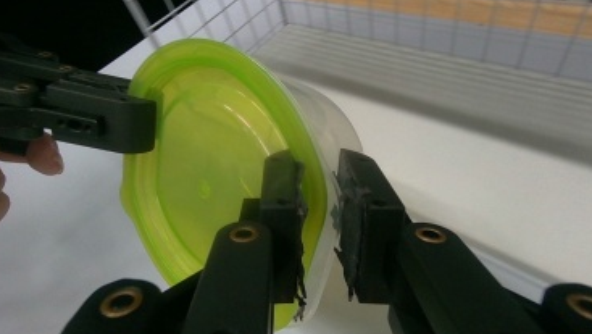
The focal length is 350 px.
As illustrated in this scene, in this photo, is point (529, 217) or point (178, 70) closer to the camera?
point (178, 70)

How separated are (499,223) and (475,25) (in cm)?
20.8

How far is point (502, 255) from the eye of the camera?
194 mm

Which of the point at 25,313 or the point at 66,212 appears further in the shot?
the point at 66,212

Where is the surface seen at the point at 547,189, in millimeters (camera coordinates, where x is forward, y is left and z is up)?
(211, -147, -13)

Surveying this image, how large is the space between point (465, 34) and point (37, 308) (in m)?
0.411

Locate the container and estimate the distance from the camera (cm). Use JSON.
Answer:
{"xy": [215, 165], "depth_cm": 13.9}

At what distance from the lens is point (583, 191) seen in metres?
0.205

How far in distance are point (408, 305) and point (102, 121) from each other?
0.360 feet

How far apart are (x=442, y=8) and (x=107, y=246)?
408mm

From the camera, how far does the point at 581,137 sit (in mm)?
227

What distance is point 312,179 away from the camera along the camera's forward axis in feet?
0.343

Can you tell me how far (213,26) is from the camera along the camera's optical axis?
46.5 cm

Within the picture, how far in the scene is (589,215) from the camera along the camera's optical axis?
0.644ft

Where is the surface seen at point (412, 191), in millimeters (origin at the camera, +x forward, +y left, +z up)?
(229, -75, -16)

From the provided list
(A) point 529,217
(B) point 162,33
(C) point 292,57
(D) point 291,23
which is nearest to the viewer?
(A) point 529,217

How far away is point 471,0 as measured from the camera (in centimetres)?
39.3

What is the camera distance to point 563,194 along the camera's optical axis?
0.678ft
